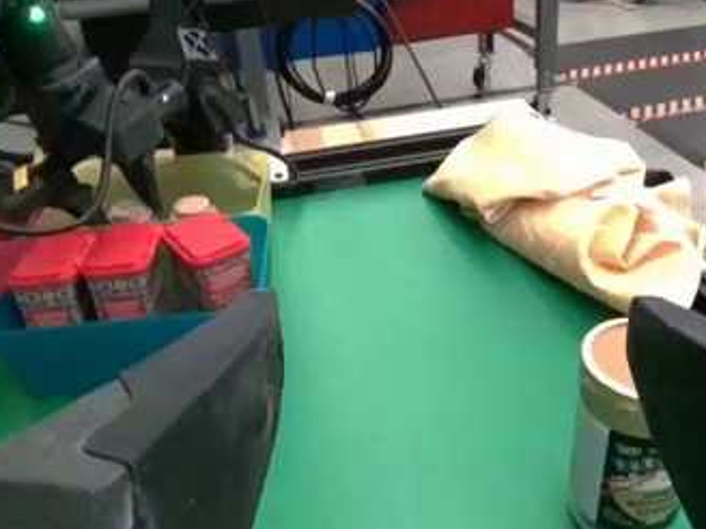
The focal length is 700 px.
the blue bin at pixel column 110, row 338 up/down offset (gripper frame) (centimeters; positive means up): -19.2
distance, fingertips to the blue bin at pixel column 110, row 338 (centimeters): 41.1
